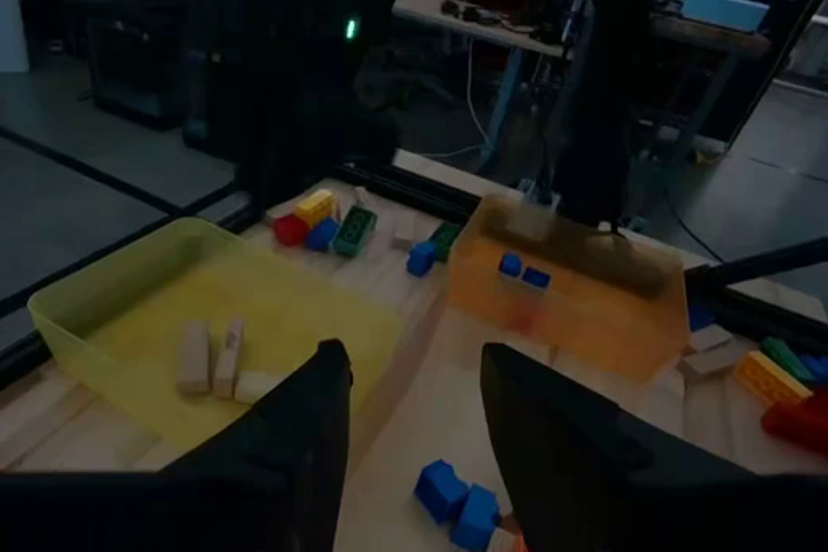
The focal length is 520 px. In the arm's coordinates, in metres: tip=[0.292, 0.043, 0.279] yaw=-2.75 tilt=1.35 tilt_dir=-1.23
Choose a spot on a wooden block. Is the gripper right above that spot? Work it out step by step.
Wooden block: at (235, 332)
Spot straight below the gripper: below the picture
Gap right in the picture ≈ -0.086 m
Gap up in the picture ≈ 0.281 m
Picture right, in the arm's axes = (cos(yaw), sin(yaw)) = (cos(-2.75), sin(-2.75)) = (-0.924, -0.382)
Picture up, in the arm's axes = (-sin(yaw), cos(yaw)) = (0.382, -0.924)
Move = gap right * picture right + gap up * picture up = -0.086 * (-0.924, -0.382) + 0.281 * (0.382, -0.924) = (0.187, -0.227) m
New position = tip + move = (0.292, 0.043) + (0.187, -0.227) = (0.479, -0.184) m
Distance to move = sqrt(0.187^2 + (-0.227)^2) = 0.294 m
Lined up (within 0.02 m)? 0.294 >= 0.02, so no
